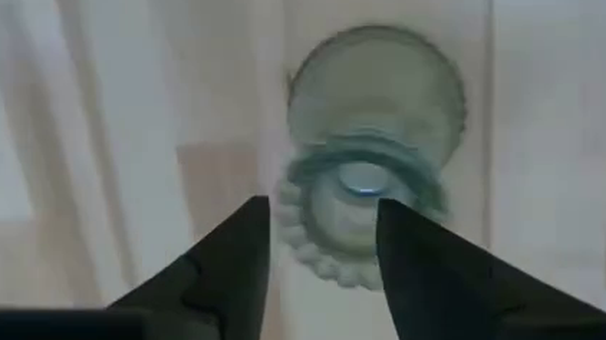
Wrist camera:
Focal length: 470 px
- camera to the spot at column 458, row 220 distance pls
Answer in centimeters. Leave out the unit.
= 19.7
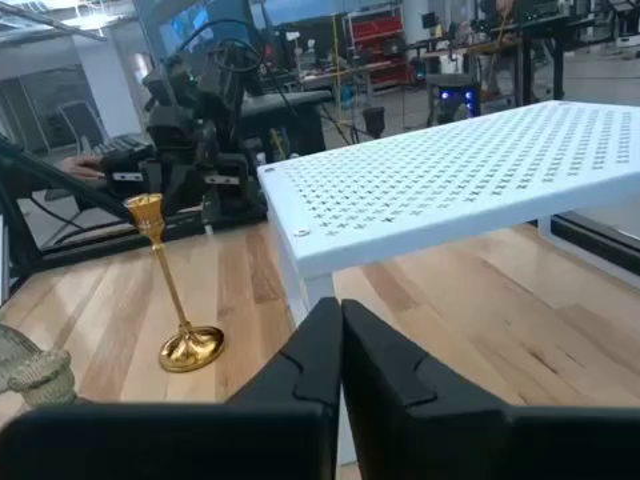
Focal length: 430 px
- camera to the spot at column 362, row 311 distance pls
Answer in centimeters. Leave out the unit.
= 9.6
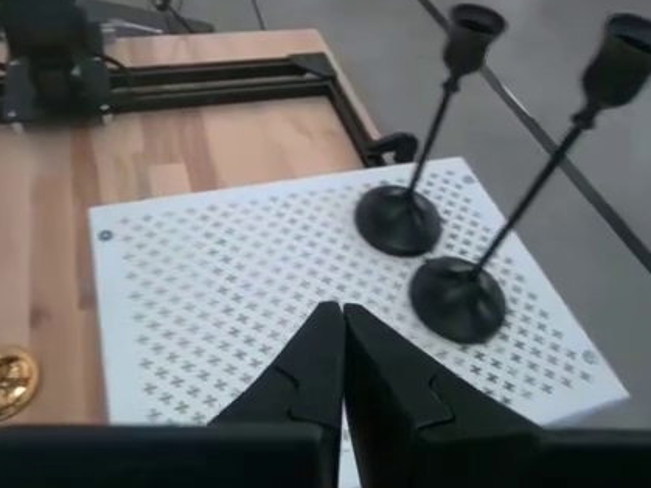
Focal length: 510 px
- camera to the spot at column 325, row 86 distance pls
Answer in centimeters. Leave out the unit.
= 73.9
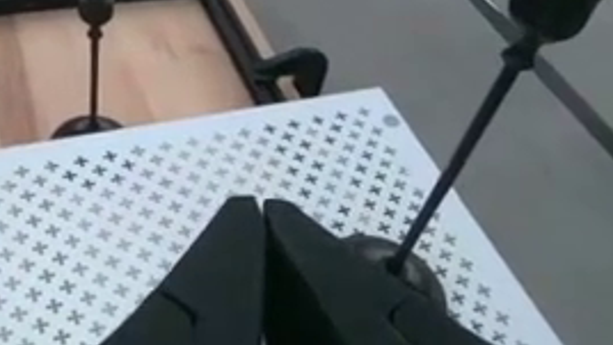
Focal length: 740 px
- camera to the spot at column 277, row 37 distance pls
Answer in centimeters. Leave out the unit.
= 209.4
